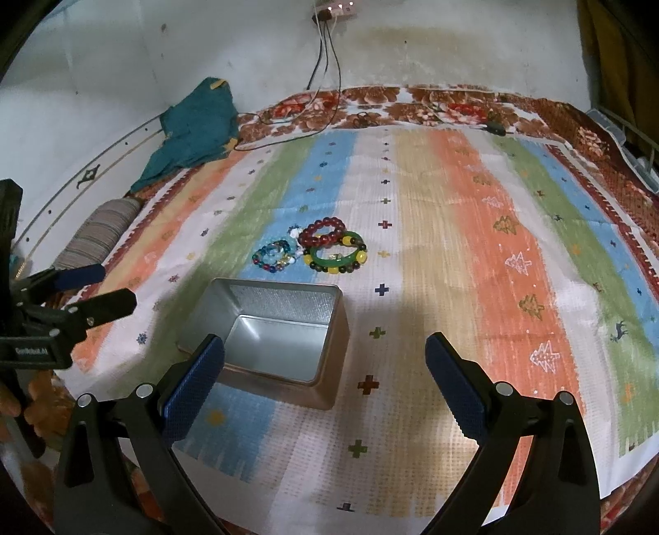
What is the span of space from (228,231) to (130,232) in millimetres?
416

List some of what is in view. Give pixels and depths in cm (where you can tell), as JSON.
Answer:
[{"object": "bracelets", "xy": [313, 249]}, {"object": "open metal tin", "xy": [272, 329], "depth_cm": 27.3}, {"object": "striped bedspread", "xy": [453, 247], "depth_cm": 30.4}]

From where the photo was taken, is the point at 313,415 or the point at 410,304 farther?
the point at 410,304

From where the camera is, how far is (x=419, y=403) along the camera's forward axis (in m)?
0.185

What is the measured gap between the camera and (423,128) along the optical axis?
61.9cm

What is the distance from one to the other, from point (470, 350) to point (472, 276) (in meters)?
0.099

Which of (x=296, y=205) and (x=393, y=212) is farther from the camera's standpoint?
(x=296, y=205)

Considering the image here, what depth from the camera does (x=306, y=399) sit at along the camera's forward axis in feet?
0.600

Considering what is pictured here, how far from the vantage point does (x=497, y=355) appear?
198mm

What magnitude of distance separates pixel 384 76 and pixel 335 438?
3.597 feet

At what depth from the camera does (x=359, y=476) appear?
5.77 inches

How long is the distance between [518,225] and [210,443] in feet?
1.585

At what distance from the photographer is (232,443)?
0.587 ft

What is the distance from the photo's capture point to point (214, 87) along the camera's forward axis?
857mm

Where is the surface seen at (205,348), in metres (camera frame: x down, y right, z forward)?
(0.033, -0.050, 0.091)

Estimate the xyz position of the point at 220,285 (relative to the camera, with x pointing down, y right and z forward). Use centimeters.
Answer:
(1.8, -11.7, 25.5)

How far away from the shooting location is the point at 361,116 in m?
0.737

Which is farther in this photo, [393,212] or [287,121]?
[287,121]
